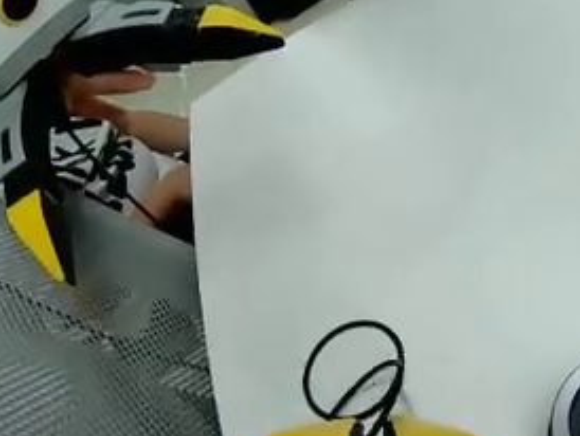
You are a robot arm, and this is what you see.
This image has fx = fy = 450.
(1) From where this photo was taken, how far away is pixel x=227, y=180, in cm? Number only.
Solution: 33.6
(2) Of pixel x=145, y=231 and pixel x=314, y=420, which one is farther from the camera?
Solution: pixel x=145, y=231
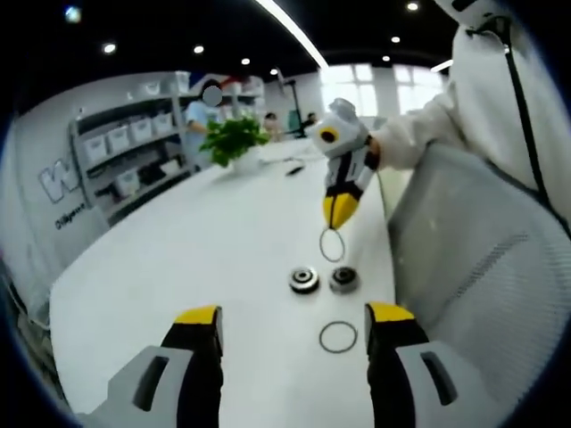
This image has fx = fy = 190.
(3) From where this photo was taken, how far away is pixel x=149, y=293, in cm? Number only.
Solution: 28.2
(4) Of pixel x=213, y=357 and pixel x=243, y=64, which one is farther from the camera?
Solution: pixel x=243, y=64
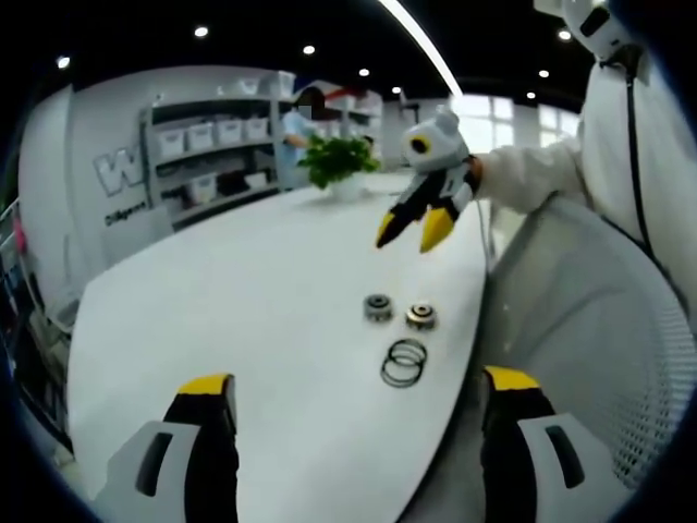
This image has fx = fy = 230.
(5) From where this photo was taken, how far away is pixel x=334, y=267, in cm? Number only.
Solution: 44.5
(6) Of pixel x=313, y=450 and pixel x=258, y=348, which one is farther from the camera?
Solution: pixel x=258, y=348
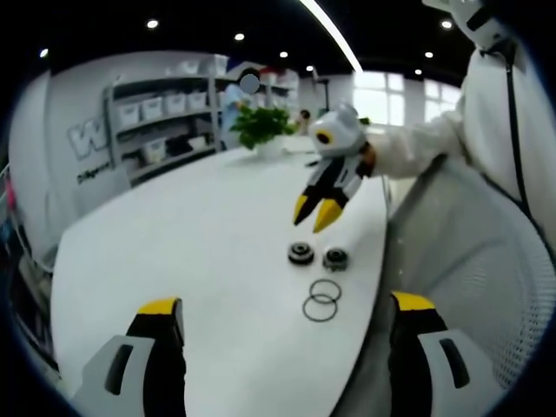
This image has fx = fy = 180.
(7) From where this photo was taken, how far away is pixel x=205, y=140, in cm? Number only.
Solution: 252.1
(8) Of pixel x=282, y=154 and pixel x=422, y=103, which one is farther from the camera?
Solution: pixel x=422, y=103
